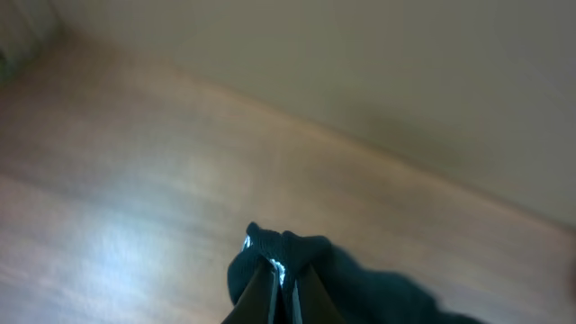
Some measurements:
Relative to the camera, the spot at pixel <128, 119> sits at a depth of 18.2 inches.
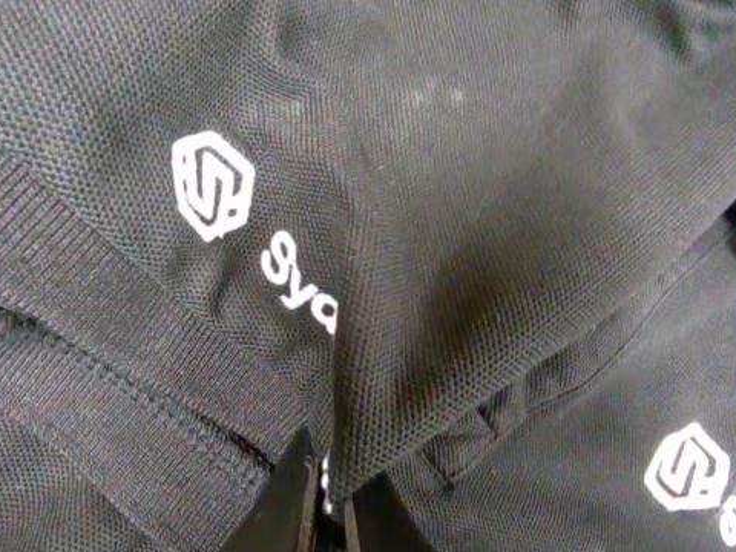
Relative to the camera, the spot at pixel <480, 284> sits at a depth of 4.5 inches.
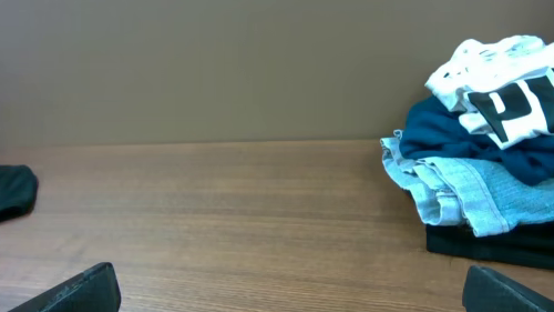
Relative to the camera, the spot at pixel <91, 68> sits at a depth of 27.4 inches.
